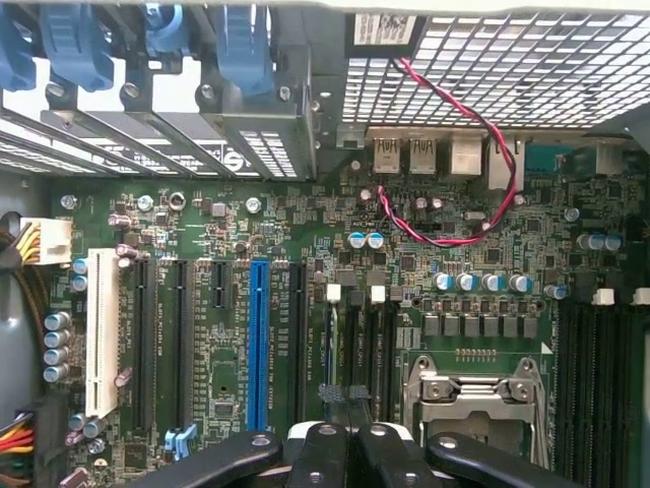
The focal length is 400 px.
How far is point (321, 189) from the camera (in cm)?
21.6
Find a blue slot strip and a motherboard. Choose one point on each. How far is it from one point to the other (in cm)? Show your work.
Blue slot strip: pixel (258, 322), depth ≈ 21.0 cm
Motherboard: pixel (265, 295), depth ≈ 20.9 cm
Offset across the image ≈ 1.5 cm
Depth offset = 21.0 − 20.9 = 0.1 cm
Total distance = √(offset across the image² + depth offset²) = √(1.5² + 0.1²) = 1.5 cm
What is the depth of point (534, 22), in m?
0.094
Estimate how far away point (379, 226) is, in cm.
21.5
